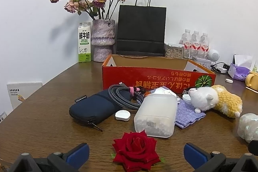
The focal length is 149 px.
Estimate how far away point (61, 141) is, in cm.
21.9
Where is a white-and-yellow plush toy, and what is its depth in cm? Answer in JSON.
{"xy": [213, 99], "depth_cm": 29.9}
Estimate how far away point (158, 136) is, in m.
0.245
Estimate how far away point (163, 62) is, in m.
0.586
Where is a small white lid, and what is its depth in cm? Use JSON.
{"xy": [122, 115], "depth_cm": 28.1}
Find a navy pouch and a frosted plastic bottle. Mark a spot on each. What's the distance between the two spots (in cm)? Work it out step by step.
Navy pouch: at (92, 107), depth ≈ 26.7 cm
Frosted plastic bottle: at (156, 115), depth ≈ 22.4 cm
Difference across the image ≈ 11.2 cm
Depth difference = 26.7 - 22.4 = 4.3 cm
Straight-line distance = sqrt(difference across the image^2 + depth difference^2) = sqrt(11.2^2 + 4.3^2) = 12.0 cm
